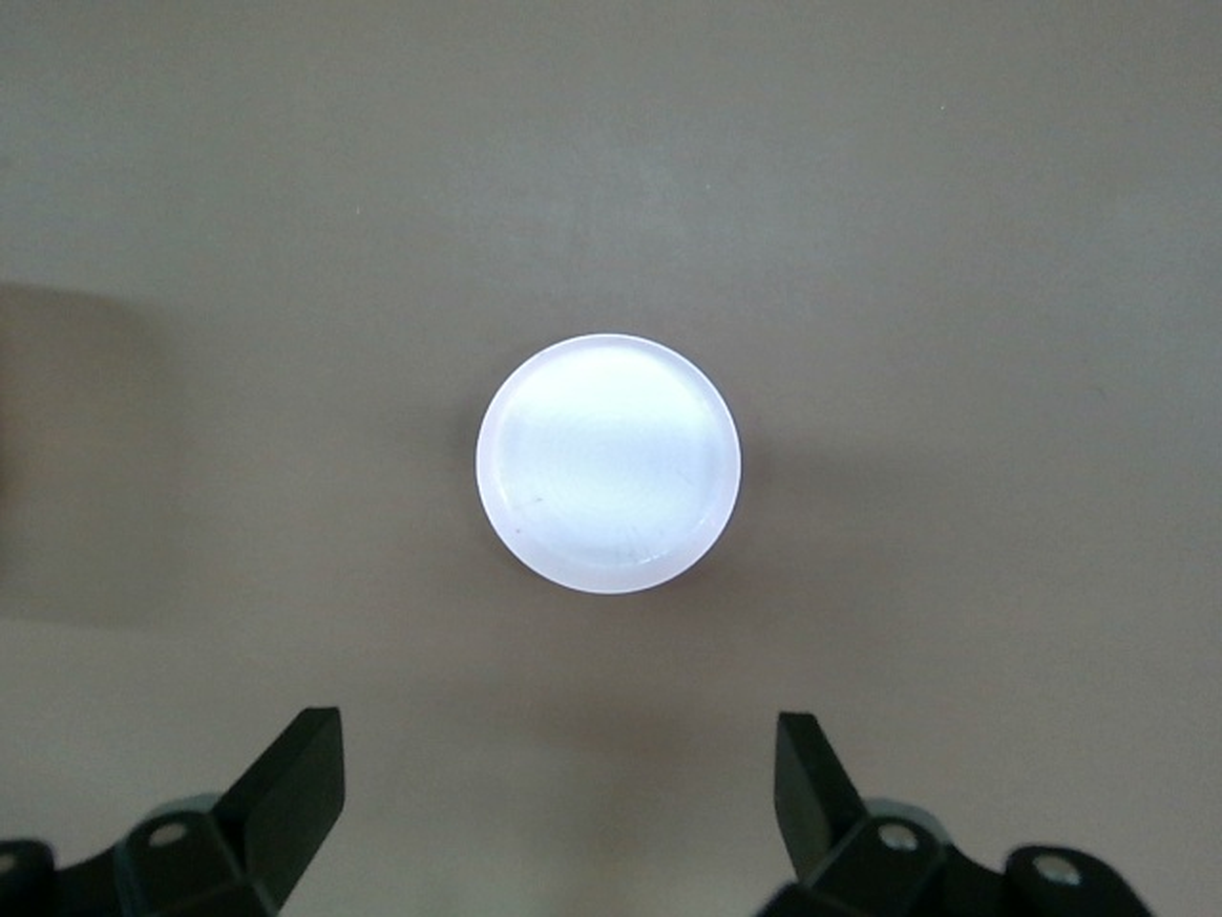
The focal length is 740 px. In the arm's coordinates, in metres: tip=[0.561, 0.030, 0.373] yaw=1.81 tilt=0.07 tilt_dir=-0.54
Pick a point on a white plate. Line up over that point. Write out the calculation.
White plate: at (608, 467)
Spot straight below the gripper: (621, 458)
Offset right in the image ≈ -0.009 m
Offset up in the image ≈ -0.006 m
Image right, in the arm's axes = (cos(yaw), sin(yaw)) = (cos(1.81), sin(1.81)) = (-0.237, 0.972)
Image up, in the arm's axes = (-sin(yaw), cos(yaw)) = (-0.972, -0.237)
Move = offset right · image right + offset up · image up = -0.009 · (-0.237, 0.972) + (-0.006) · (-0.972, -0.237) = (0.008, -0.007) m
Goal = tip + move = (0.561, 0.030) + (0.008, -0.007) = (0.569, 0.023) m
Distance to move = √(0.008² + (-0.007)²) = 0.011 m
Lined up before the move (within 0.02 m)? 0.011 < 0.02, so yes
